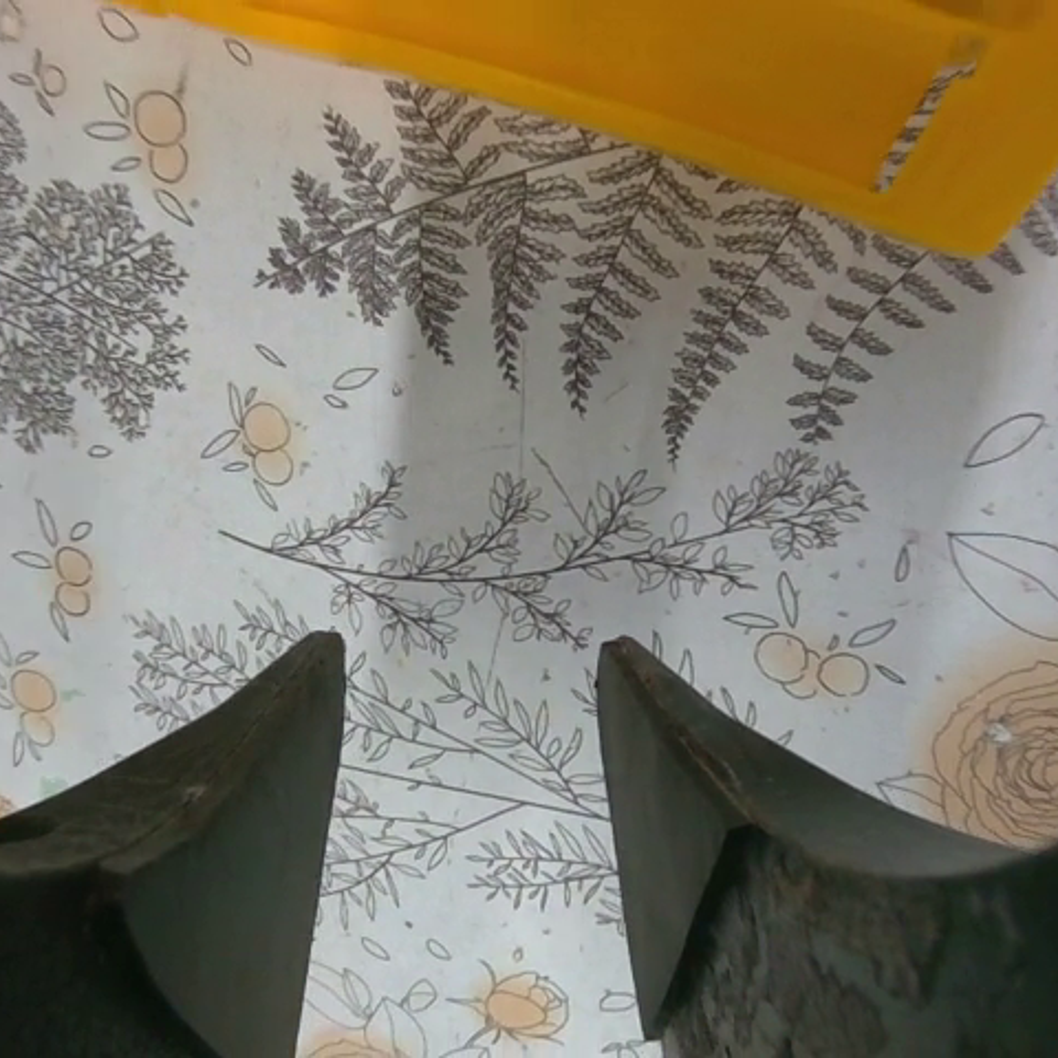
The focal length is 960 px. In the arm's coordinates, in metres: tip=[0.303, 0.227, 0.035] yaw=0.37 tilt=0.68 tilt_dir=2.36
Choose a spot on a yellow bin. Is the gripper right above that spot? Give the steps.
Yellow bin: pixel (765, 87)
Spot straight below the gripper: (524, 597)
Gap right in the picture ~ 0.040 m
Gap up in the picture ~ 0.079 m
Picture right, in the arm's axes = (cos(yaw), sin(yaw)) = (cos(0.37), sin(0.37)) = (0.932, 0.362)
Picture up, in the arm's axes = (-sin(yaw), cos(yaw)) = (-0.362, 0.932)
Move = gap right * picture right + gap up * picture up = 0.040 * (0.932, 0.362) + 0.079 * (-0.362, 0.932) = (0.009, 0.088) m
Target = tip + move = (0.303, 0.227) + (0.009, 0.088) = (0.312, 0.315) m
Length of the move = sqrt(0.009**2 + 0.088**2) = 0.088 m
Lined up (within 0.02 m)? 0.088 >= 0.02, so no
